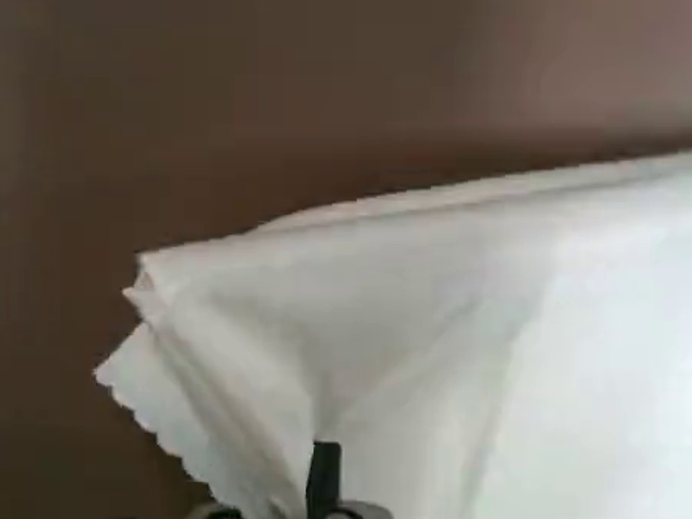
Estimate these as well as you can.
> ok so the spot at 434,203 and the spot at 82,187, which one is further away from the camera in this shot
the spot at 434,203
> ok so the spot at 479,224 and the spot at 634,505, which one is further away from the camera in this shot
the spot at 634,505
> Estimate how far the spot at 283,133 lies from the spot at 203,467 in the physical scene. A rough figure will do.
90 mm
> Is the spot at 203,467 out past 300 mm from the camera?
no
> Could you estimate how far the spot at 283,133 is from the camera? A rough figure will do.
164 mm
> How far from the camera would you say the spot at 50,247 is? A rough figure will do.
145 mm
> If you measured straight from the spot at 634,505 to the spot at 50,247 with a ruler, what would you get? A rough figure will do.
251 mm
